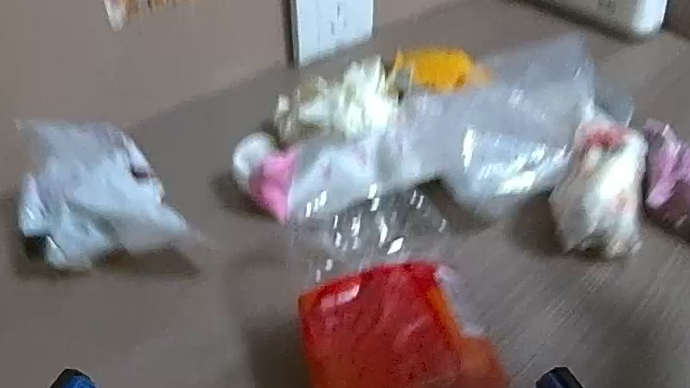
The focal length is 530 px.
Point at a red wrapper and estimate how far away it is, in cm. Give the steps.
Pixel: (393, 363)
Opposite edges: (307, 375), (480, 330)
Apparent span = sqrt((480 - 307)**2 + (375 - 330)**2) = 179 px
Physical span ~ 6.6 cm
Distance from the camera = focal length * physical span / apparent span = 530 * 6.6 / 179 = 19.5 cm
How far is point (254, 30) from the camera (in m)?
0.383
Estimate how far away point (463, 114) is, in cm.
26.5
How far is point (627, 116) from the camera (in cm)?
31.2
